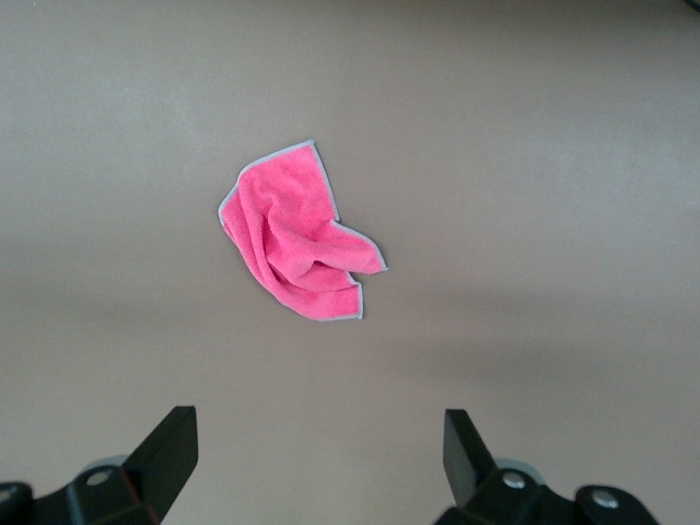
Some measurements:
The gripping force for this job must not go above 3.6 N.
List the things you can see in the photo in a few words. Cloth, plain surface, black gripper fingers
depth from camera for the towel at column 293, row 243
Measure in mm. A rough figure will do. 523 millimeters
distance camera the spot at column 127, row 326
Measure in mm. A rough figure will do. 578 millimeters
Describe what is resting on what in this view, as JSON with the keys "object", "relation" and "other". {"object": "pink cloth", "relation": "on", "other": "grey surface"}
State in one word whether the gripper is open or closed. Open
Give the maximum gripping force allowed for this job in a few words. 3.6 N
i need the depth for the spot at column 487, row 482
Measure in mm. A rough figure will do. 107 millimeters
